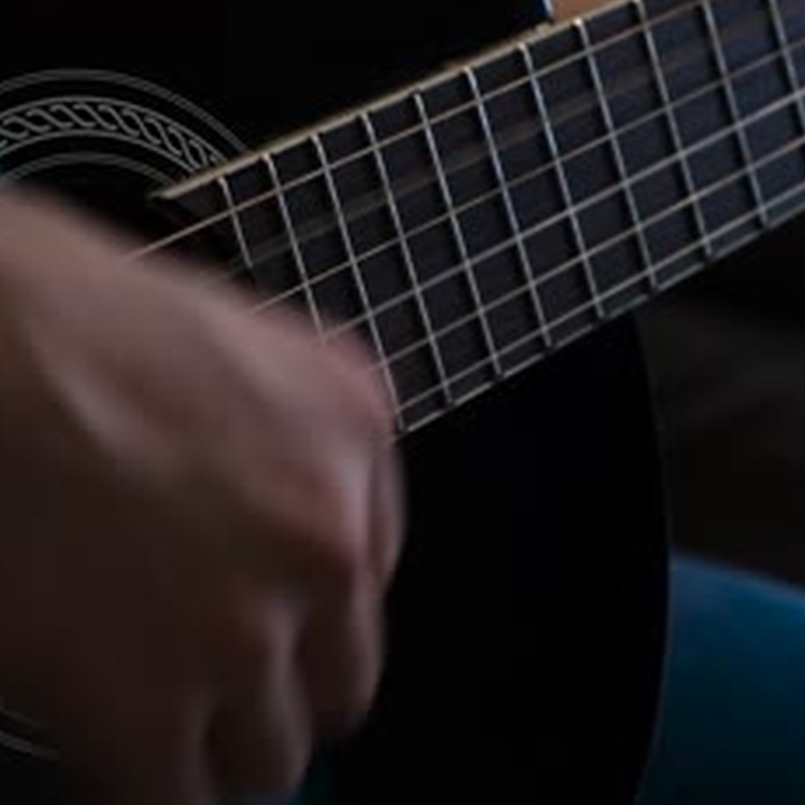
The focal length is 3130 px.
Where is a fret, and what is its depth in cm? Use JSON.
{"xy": [407, 260], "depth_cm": 61.4}
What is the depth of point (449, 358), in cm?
61.8
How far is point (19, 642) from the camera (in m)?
0.51
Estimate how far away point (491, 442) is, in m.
0.66
